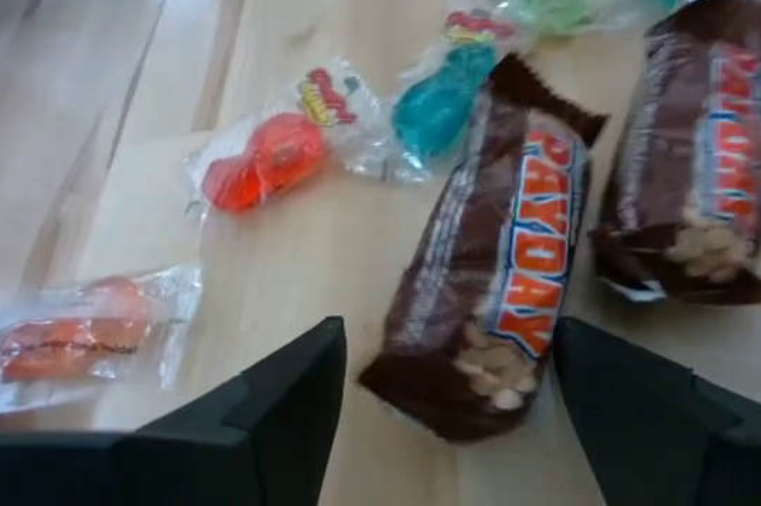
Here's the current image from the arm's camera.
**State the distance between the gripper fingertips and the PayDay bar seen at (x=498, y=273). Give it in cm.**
1.9

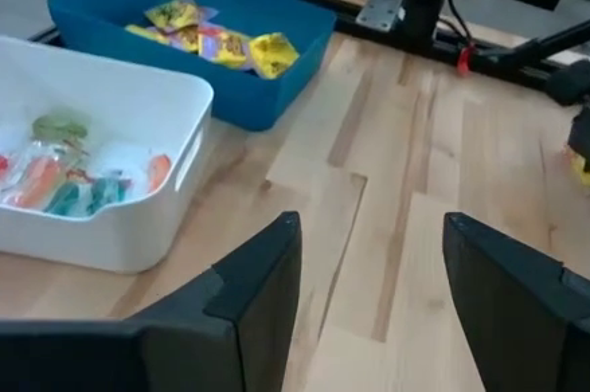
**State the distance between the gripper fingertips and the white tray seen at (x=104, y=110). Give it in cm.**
32.8

